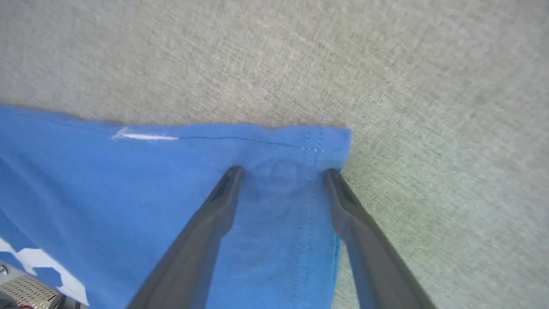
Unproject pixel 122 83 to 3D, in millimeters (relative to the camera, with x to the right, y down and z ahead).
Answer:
(-69, -32, 93)

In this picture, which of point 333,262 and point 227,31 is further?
point 333,262

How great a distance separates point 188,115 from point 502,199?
128mm

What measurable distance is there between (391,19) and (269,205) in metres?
0.09

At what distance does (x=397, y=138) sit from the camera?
0.08 metres

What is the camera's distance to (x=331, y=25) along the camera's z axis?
7.3cm

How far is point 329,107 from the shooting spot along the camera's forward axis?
79mm

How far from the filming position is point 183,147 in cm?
9.9

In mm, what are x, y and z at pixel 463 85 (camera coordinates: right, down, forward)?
(64, -24, 69)

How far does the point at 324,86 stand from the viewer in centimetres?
7.8

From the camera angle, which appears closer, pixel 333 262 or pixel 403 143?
pixel 403 143

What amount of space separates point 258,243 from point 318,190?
0.139 ft

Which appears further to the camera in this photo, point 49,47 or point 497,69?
point 49,47

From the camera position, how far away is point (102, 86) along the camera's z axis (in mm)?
96

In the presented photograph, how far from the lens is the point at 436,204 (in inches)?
3.18

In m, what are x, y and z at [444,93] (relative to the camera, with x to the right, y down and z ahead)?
(0.059, -0.021, 0.071)

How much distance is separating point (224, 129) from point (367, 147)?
5.9cm

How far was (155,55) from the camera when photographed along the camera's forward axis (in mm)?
87

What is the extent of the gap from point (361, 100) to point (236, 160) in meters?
0.06

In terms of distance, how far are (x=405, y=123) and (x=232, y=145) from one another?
0.07 meters

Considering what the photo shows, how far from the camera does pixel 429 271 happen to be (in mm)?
89
